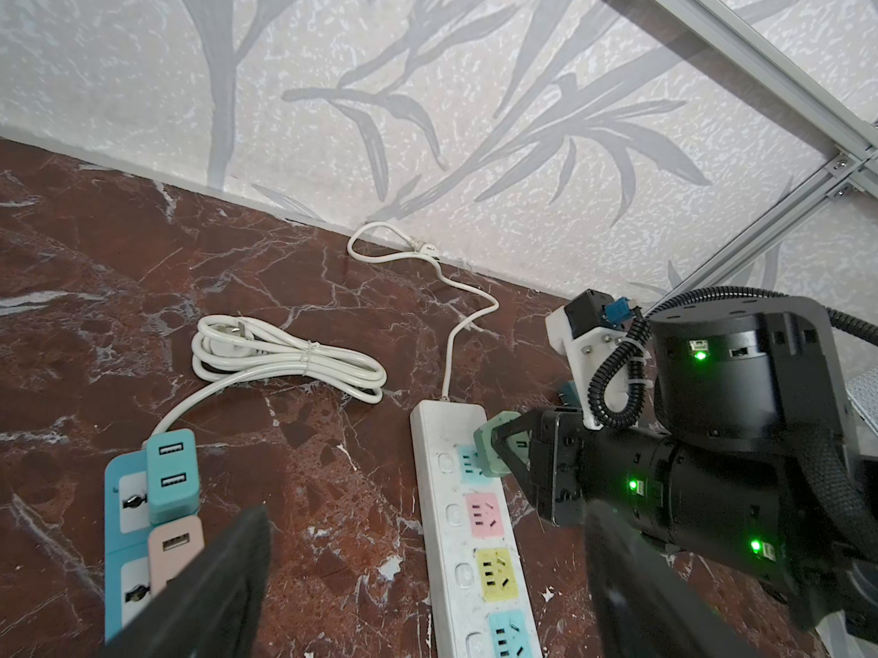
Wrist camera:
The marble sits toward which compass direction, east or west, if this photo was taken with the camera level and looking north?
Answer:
west
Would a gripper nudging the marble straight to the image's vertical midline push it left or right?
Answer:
right
